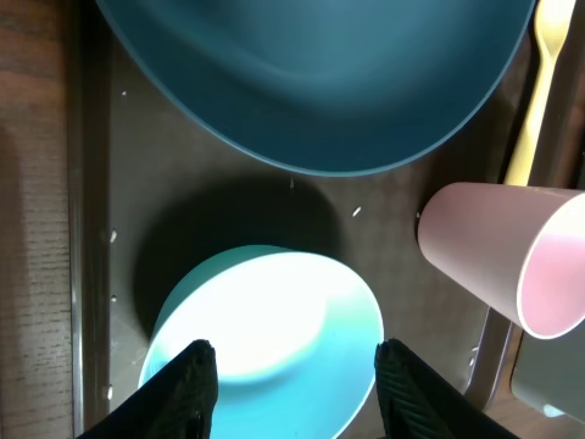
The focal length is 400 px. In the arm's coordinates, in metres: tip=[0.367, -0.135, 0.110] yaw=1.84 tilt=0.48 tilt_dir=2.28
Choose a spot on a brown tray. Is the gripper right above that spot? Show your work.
Brown tray: pixel (166, 188)
Spot straight below the gripper: (191, 234)
Error right in the picture: about -0.010 m
Error up in the picture: about 0.024 m
Picture right, in the arm's axes = (cos(yaw), sin(yaw)) = (cos(1.84), sin(1.84)) = (-0.266, 0.964)
Picture up, in the arm's axes = (-sin(yaw), cos(yaw)) = (-0.964, -0.266)
Move = error right * picture right + error up * picture up = -0.010 * (-0.266, 0.964) + 0.024 * (-0.964, -0.266) = (-0.020, -0.016) m
Target = tip + move = (0.367, -0.135) + (-0.020, -0.016) = (0.347, -0.151) m
Length of the move = sqrt((-0.020)^2 + (-0.016)^2) = 0.026 m
Lined up (within 0.02 m)? 0.026 >= 0.02, so no
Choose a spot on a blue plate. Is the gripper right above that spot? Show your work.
Blue plate: pixel (334, 84)
Spot straight below the gripper: (191, 234)
Error right in the picture: about 0.075 m
Error up in the picture: about 0.073 m
Picture right, in the arm's axes = (cos(yaw), sin(yaw)) = (cos(1.84), sin(1.84)) = (-0.266, 0.964)
Picture up, in the arm's axes = (-sin(yaw), cos(yaw)) = (-0.964, -0.266)
Move = error right * picture right + error up * picture up = 0.075 * (-0.266, 0.964) + 0.073 * (-0.964, -0.266) = (-0.090, 0.053) m
Target = tip + move = (0.367, -0.135) + (-0.090, 0.053) = (0.277, -0.082) m
Length of the move = sqrt((-0.090)^2 + 0.053^2) = 0.104 m
Lined up (within 0.02 m)? 0.104 >= 0.02, so no
